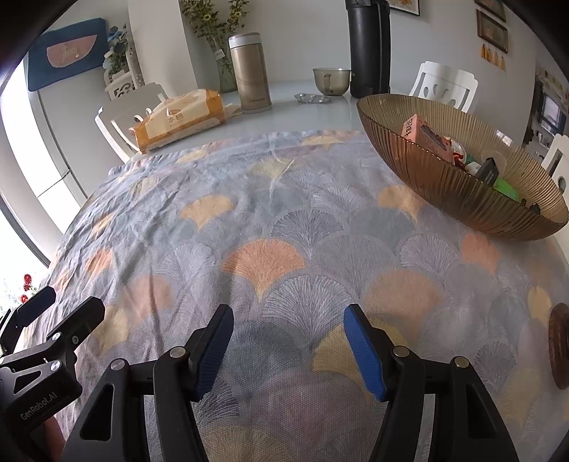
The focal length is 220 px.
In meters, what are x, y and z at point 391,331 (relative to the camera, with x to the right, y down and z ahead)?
(0.062, 0.047, 0.113)

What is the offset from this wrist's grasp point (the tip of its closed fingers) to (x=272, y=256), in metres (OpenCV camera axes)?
(-0.012, -0.034, 0.028)

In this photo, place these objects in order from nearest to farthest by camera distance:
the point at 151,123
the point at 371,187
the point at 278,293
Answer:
1. the point at 278,293
2. the point at 371,187
3. the point at 151,123

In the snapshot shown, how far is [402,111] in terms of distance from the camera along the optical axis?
0.22 meters

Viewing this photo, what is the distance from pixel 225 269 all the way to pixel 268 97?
43.4 cm

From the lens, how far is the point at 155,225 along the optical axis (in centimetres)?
19.6

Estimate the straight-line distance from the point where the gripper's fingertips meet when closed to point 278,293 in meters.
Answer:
0.01

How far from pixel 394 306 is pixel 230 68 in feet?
3.28

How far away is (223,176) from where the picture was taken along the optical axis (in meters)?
0.23

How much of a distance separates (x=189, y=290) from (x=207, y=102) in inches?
14.83

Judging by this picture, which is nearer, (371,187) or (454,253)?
(454,253)

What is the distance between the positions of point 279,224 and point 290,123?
0.26 meters

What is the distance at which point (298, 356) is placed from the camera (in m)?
0.11

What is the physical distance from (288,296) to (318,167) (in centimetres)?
15.4

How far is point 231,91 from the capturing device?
72.9 cm

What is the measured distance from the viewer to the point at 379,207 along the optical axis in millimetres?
179

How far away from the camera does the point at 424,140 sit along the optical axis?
0.408 ft

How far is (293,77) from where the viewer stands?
28.86 inches

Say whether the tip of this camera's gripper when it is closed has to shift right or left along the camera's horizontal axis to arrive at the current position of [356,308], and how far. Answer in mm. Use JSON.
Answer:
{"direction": "right", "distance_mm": 35}

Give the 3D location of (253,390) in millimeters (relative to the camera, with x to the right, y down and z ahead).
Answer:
(-18, 75, 101)

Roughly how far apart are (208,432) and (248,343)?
0.202 ft

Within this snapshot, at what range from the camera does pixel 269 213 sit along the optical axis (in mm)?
187

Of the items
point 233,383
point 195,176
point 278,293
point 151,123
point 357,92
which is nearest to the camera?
point 233,383

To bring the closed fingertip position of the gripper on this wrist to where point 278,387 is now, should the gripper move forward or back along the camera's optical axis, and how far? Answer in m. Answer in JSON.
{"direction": "back", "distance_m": 0.028}

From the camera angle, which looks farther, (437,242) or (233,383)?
(437,242)

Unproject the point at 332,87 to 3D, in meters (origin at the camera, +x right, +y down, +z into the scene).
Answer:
(0.120, -0.431, 0.447)

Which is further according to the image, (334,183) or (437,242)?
(334,183)
